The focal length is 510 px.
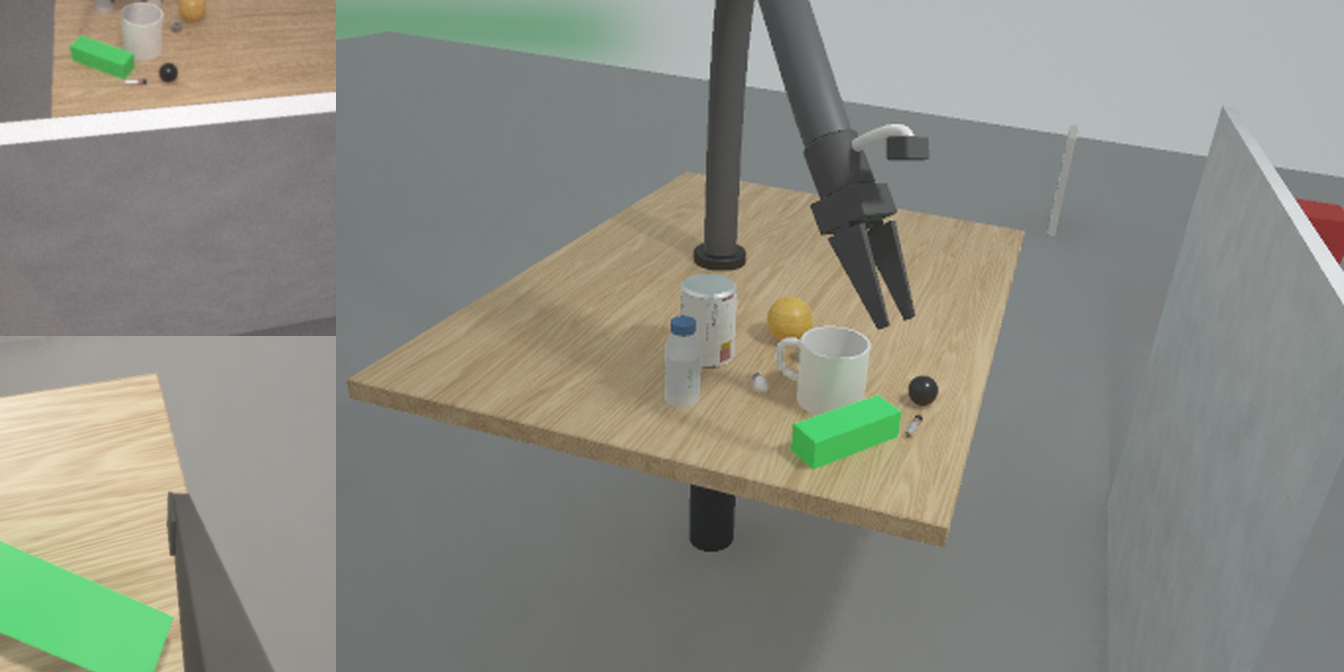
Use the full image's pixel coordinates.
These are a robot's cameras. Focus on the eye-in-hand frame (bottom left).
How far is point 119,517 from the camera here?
35.0 cm

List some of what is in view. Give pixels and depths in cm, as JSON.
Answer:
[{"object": "block", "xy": [57, 611], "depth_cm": 29.6}]

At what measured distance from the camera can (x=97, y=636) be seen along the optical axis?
300 mm

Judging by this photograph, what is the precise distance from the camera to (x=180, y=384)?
103.5 centimetres

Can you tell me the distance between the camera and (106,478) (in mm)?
350

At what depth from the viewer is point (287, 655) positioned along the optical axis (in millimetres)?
1031

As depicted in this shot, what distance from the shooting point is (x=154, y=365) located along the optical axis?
1024 mm

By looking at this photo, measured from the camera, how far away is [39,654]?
0.327 metres

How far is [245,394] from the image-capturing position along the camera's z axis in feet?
3.523
